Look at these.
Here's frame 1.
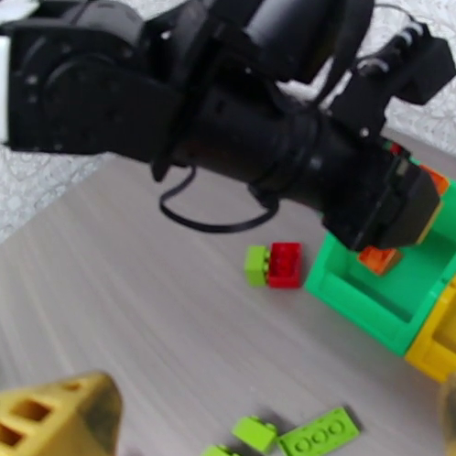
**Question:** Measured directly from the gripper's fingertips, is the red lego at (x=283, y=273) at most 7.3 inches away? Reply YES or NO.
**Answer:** NO

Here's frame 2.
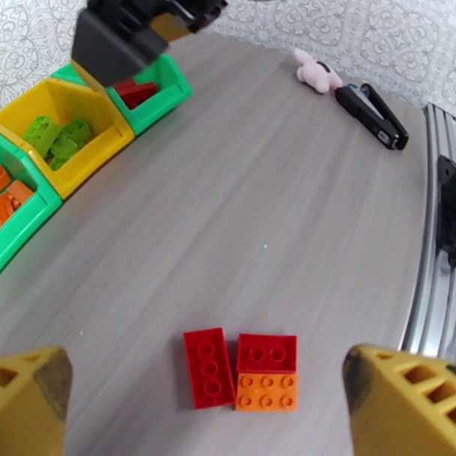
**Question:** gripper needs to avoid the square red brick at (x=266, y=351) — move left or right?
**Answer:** left

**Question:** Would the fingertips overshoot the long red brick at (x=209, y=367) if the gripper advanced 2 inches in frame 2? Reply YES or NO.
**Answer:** NO

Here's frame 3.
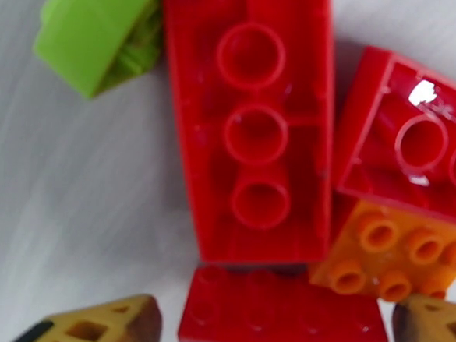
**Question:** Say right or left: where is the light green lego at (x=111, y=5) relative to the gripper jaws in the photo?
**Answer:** left

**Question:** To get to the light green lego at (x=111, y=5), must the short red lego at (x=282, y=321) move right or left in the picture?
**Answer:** left

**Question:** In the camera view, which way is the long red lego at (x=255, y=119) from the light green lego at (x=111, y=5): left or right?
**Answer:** right

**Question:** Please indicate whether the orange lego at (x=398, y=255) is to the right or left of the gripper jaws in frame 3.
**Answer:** right

